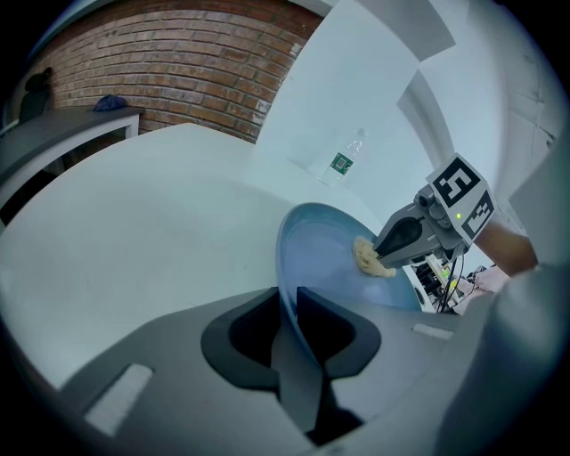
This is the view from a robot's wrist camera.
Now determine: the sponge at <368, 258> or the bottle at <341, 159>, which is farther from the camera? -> It would be the bottle.
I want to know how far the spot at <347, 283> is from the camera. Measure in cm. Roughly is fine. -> Somewhere near 15 centimetres.
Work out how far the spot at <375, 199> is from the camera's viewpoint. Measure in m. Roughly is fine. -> Its depth is about 0.63 metres.
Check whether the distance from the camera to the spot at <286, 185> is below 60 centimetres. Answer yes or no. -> yes
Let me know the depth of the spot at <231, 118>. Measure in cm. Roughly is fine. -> 49 centimetres from the camera.
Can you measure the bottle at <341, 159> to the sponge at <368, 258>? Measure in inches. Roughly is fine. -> They're about 14 inches apart.
